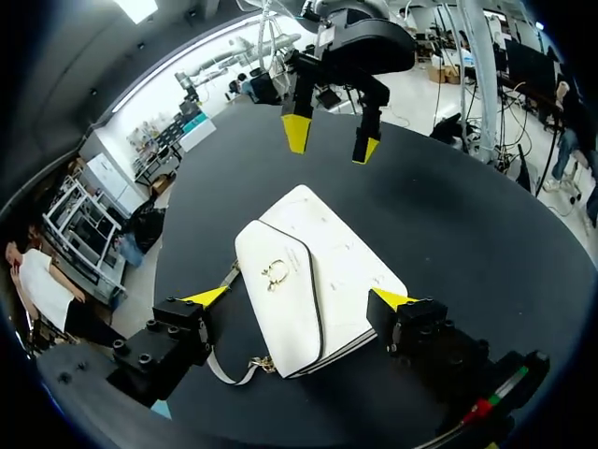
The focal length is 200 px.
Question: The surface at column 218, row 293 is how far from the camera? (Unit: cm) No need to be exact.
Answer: 10

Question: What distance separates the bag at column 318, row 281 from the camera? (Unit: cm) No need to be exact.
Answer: 17

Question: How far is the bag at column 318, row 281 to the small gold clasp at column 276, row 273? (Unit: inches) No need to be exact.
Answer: 2

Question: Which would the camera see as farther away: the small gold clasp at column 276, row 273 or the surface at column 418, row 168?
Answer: surface at column 418, row 168

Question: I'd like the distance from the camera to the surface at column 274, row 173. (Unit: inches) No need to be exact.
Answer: 18

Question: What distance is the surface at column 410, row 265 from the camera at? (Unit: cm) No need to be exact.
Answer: 20

